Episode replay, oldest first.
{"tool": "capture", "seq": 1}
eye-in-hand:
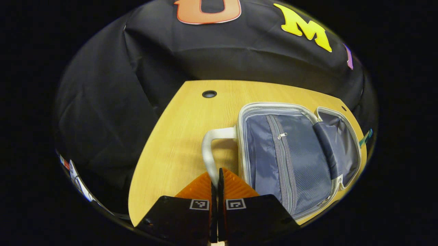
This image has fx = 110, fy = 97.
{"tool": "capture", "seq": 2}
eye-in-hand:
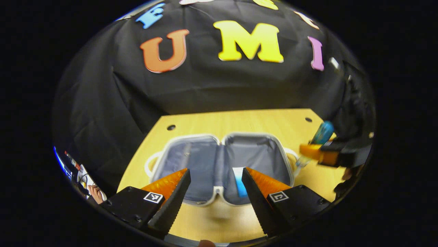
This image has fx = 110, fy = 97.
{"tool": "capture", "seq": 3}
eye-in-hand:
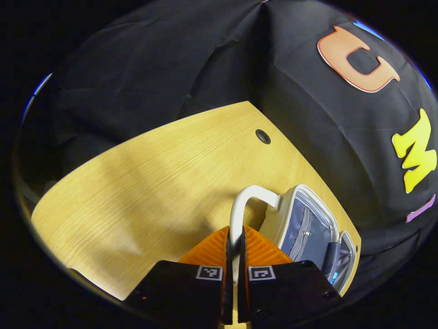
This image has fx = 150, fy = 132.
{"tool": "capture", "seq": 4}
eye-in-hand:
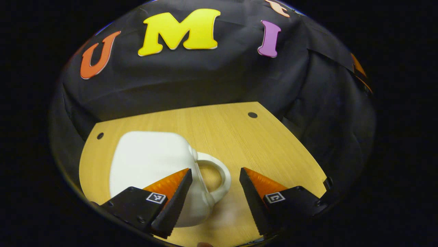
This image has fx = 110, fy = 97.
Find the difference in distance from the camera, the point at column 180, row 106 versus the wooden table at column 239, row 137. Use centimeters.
My estimate is 7.4 centimetres.
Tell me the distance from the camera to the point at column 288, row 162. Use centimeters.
The camera is 35.0 centimetres from the point at column 288, row 162.
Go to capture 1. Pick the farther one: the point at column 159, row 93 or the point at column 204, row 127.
That's the point at column 159, row 93.
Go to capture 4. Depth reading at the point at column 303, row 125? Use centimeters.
Roughly 66.9 centimetres.
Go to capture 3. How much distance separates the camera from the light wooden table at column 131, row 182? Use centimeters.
About 16.1 centimetres from the camera.
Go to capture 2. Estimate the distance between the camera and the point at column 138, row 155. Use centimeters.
38.9 centimetres.
